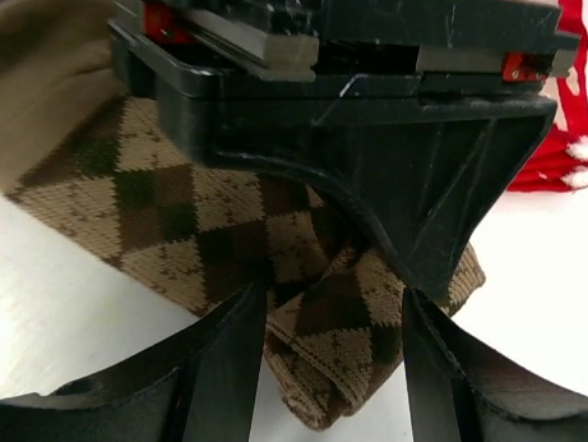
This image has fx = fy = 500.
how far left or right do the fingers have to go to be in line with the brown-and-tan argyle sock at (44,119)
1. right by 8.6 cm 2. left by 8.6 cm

2

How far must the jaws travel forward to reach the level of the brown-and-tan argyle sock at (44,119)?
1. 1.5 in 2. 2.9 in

1

